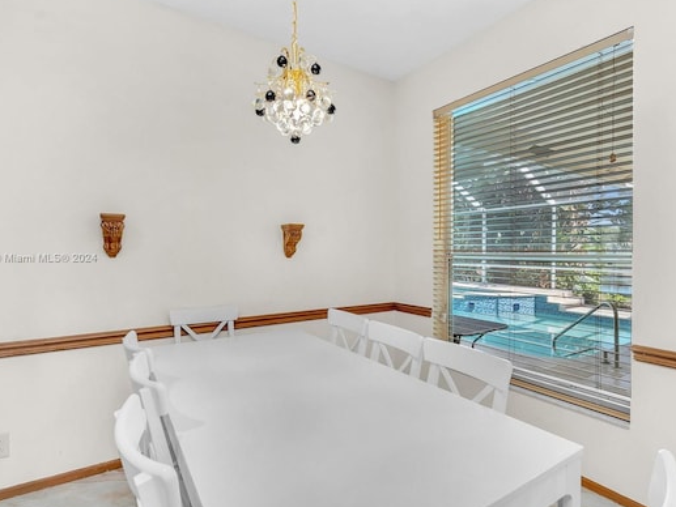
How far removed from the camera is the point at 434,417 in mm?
1225

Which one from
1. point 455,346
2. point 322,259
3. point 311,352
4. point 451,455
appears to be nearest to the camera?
point 451,455

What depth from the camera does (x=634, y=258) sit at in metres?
1.83

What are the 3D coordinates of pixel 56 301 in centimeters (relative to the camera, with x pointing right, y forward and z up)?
(-150, 219, -26)

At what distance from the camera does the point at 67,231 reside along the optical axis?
222cm

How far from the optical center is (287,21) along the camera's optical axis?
8.53 ft

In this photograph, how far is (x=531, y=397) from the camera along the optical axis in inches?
90.8

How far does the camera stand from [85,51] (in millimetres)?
2277

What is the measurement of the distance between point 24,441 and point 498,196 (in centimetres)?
298

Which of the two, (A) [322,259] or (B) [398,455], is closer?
(B) [398,455]

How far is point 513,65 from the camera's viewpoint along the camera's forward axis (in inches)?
94.3

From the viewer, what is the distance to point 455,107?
9.26 feet

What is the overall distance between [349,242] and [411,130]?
1.03 metres

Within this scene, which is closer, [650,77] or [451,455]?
[451,455]

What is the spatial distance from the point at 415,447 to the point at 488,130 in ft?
7.19

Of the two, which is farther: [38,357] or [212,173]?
[212,173]

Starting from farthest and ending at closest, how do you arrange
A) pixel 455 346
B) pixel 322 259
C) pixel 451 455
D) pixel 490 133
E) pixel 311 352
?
1. pixel 322 259
2. pixel 490 133
3. pixel 311 352
4. pixel 455 346
5. pixel 451 455

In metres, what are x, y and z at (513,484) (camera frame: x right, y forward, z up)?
(0.39, 0.87, -0.51)

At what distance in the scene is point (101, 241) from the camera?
7.54 feet

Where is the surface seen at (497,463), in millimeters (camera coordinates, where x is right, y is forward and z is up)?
(387, 961, -509)

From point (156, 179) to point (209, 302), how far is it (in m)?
0.82

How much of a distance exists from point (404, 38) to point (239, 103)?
3.96 ft

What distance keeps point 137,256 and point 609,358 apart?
103 inches
